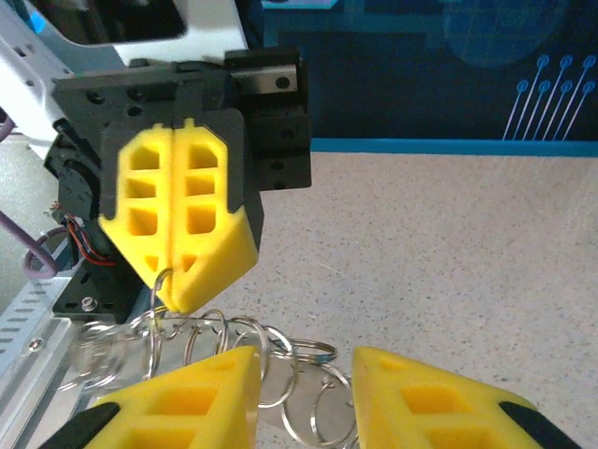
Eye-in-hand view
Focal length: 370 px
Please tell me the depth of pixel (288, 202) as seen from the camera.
Its depth is about 49.2 cm.
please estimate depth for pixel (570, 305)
It's 35.8 cm away.
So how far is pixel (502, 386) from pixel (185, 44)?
Estimated: 32.5 cm.
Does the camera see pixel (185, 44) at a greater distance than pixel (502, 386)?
no
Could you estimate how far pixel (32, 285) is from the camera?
I'd estimate 37.1 cm.
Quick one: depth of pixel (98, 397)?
About 28.4 cm.
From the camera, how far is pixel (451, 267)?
Looks like 39.9 cm.
